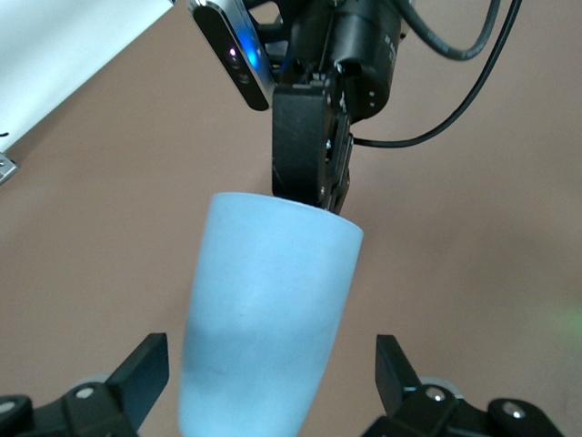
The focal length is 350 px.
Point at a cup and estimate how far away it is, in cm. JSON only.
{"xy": [264, 309], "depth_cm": 15.0}
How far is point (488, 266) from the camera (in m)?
0.600
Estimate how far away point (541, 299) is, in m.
0.594
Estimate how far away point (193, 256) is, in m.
0.555
